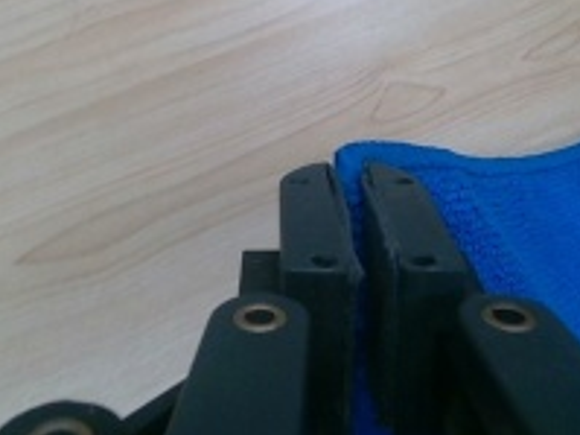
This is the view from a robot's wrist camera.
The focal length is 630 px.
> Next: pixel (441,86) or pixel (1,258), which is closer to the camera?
pixel (1,258)
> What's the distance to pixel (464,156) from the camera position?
210 millimeters
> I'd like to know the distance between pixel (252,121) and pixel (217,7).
58 millimeters
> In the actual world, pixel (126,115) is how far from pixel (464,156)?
117 millimeters
